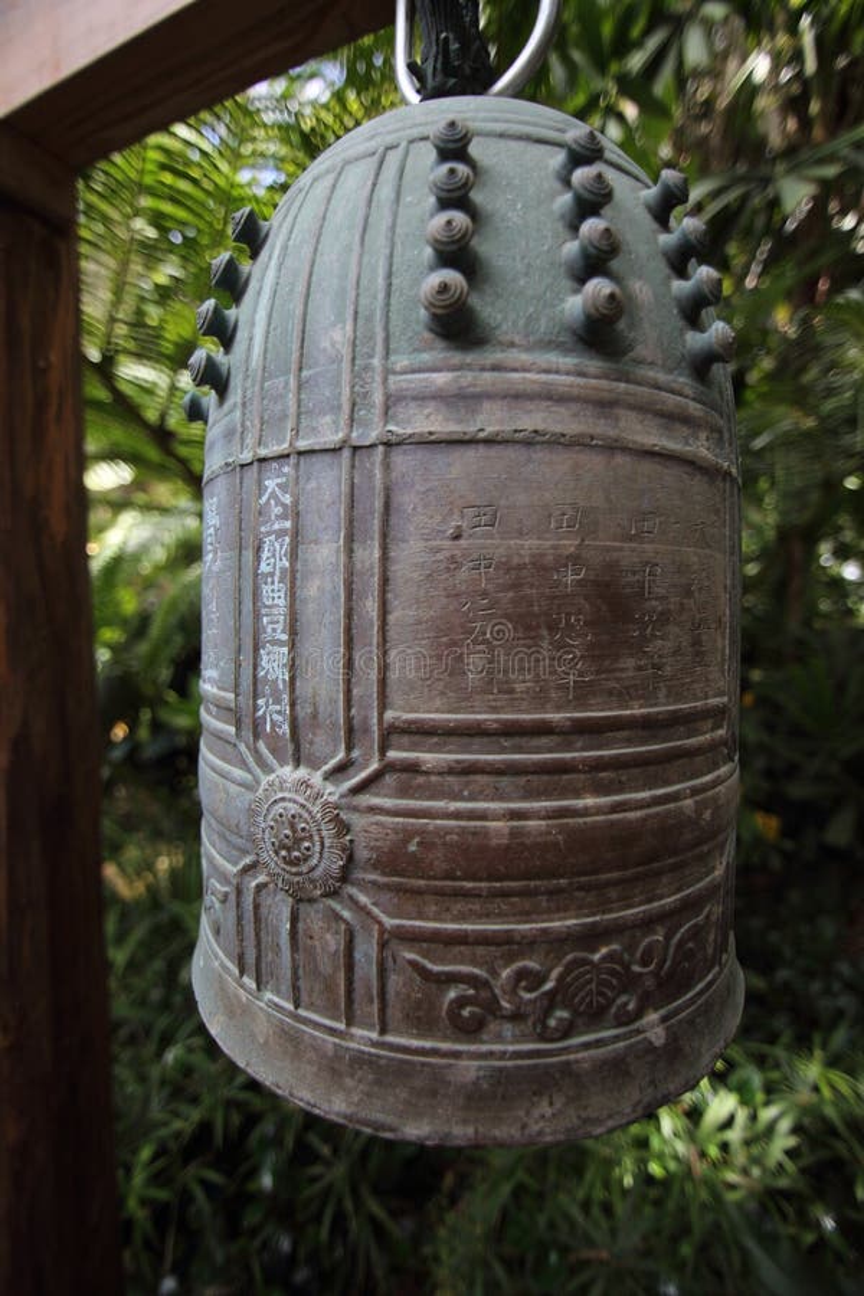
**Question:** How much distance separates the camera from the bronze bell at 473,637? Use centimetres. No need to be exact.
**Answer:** ~62 centimetres.

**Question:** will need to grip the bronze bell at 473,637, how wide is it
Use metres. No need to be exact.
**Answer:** ~0.38 metres.

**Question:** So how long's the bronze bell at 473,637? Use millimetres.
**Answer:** ~750 millimetres.

